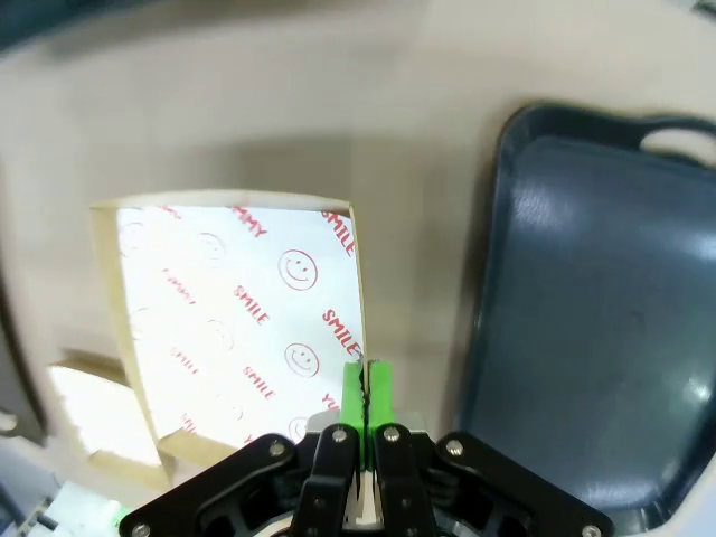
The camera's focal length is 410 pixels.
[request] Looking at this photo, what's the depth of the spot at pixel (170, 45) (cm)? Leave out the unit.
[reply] 22.3
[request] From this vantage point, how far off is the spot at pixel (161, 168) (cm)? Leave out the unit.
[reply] 25.6
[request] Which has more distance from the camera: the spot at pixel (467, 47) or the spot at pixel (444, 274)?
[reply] spot at pixel (444, 274)
